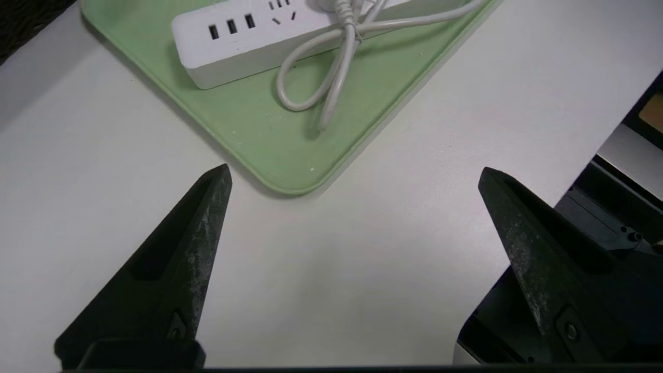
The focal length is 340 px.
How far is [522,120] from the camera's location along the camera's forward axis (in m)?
0.27

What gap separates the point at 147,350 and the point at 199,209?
1.75 inches

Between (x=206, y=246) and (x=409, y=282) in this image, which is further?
(x=409, y=282)

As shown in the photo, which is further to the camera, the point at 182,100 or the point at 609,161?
the point at 609,161

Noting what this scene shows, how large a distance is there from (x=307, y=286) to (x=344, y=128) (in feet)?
0.40

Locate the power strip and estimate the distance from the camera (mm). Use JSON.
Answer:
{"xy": [269, 36], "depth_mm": 246}

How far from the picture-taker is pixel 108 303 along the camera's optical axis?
0.07 m

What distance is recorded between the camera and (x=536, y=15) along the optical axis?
288 mm

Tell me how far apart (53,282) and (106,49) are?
0.626 ft

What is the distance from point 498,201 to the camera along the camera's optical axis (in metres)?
0.11

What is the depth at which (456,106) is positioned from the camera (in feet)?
0.89

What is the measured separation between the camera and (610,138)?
1.101ft

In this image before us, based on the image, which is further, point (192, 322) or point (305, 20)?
point (305, 20)

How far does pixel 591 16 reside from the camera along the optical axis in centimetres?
28.8

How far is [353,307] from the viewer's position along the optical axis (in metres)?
0.24

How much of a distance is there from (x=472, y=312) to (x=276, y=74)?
23.5cm

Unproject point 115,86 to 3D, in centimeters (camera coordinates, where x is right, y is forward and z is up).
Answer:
(-17.8, 27.3, 8.5)

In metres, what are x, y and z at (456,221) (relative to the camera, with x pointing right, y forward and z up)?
(0.095, 0.251, -0.025)
